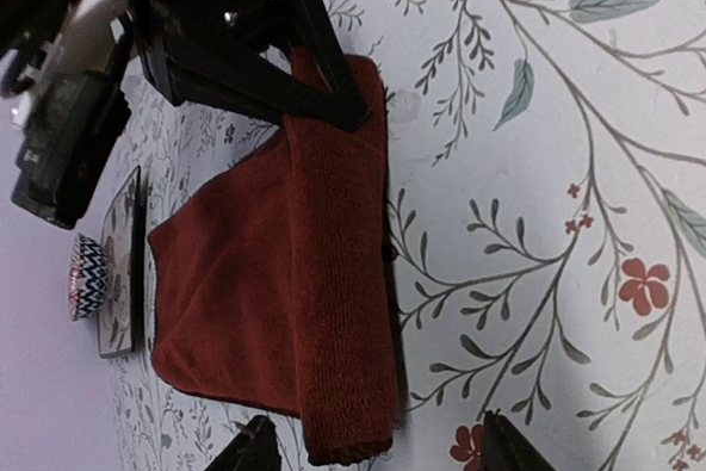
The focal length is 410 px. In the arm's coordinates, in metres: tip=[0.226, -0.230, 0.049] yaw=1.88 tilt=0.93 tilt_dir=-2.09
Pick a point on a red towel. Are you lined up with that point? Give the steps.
Red towel: pixel (274, 314)
Going straight down, the gripper lands at: (470, 402)
Error right in the image: about -0.099 m
Error up in the image: about 0.028 m
Image right, in the arm's axes = (cos(yaw), sin(yaw)) = (cos(1.88), sin(1.88)) = (-0.304, 0.953)
Image up, in the arm's axes = (-sin(yaw), cos(yaw)) = (-0.953, -0.304)
Move = error right * image right + error up * image up = -0.099 * (-0.304, 0.953) + 0.028 * (-0.953, -0.304) = (0.003, -0.103) m
Target = tip + move = (0.226, -0.230) + (0.003, -0.103) = (0.229, -0.333) m
Distance to move = sqrt(0.003^2 + (-0.103)^2) = 0.103 m
Lined up (within 0.02 m)? 0.103 >= 0.02, so no
